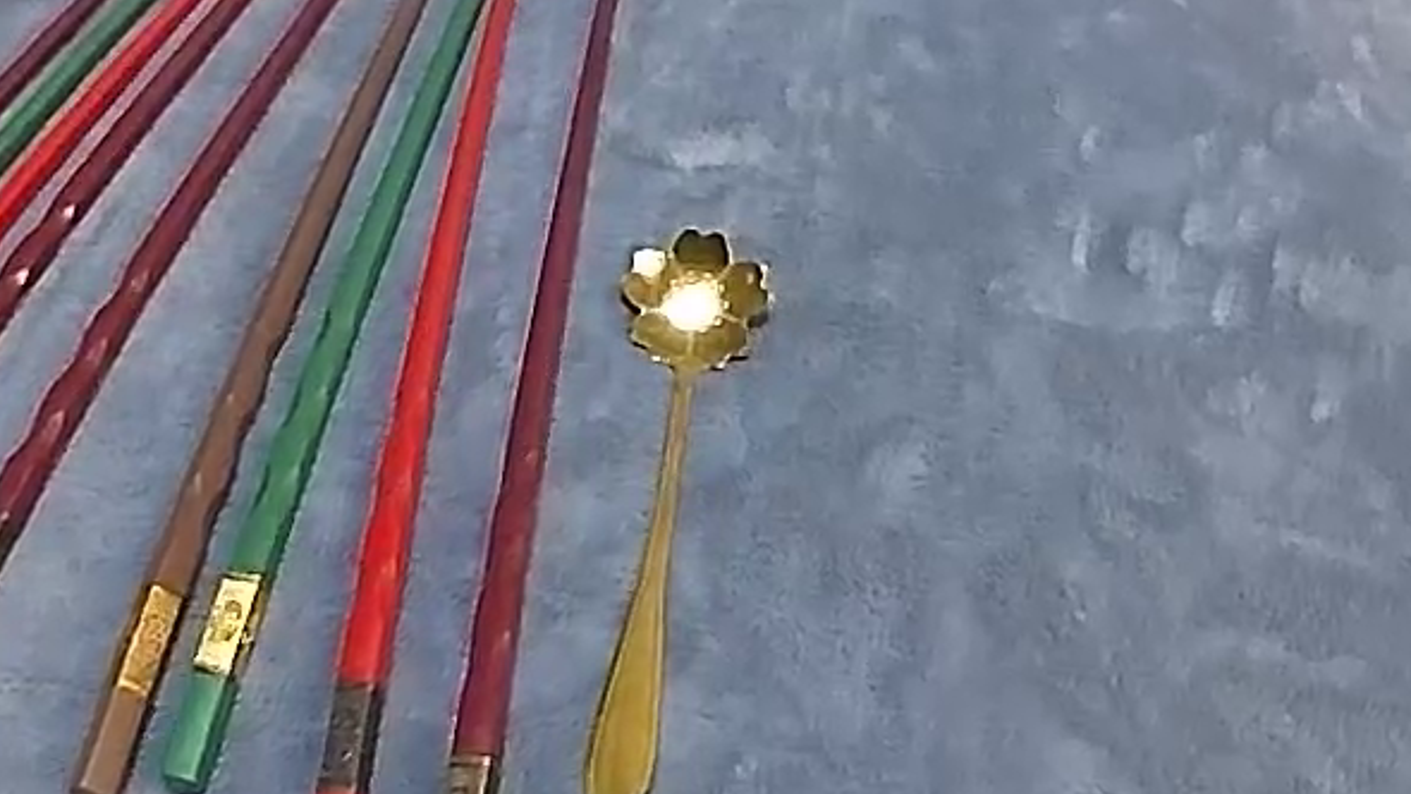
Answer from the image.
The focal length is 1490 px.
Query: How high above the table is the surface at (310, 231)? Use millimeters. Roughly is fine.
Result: 0mm.
